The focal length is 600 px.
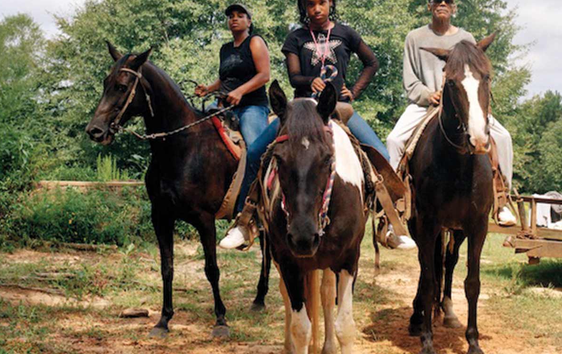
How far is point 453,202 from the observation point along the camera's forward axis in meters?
5.50

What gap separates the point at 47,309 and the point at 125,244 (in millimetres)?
4193

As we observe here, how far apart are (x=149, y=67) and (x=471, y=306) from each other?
3947mm

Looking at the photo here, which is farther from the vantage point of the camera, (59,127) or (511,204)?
(59,127)

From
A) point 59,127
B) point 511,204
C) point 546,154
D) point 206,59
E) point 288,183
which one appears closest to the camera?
point 288,183

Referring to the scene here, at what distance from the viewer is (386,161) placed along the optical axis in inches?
206

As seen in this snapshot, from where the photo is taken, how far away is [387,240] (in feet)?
18.9

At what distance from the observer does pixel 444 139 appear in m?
5.51

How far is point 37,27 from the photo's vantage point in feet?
123

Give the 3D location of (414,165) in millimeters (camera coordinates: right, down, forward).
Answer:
(1301, -110, 5934)

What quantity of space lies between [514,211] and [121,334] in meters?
4.31

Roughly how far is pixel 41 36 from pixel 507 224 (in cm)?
3639

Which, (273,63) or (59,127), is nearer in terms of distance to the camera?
(273,63)

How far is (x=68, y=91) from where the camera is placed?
30039mm

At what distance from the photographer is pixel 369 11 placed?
1043 inches

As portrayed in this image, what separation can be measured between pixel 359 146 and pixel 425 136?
117 centimetres

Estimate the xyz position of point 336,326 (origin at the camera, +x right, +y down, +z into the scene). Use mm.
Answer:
(394, 1055, 4253)

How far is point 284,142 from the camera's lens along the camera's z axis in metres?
3.74

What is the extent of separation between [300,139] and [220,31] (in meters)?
23.0

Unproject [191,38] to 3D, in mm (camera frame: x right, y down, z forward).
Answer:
(-3916, -6051, 26374)

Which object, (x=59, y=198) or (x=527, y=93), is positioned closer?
(x=59, y=198)

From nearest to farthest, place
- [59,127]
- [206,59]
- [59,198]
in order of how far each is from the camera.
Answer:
[59,198]
[206,59]
[59,127]

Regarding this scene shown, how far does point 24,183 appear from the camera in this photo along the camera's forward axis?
11328 mm
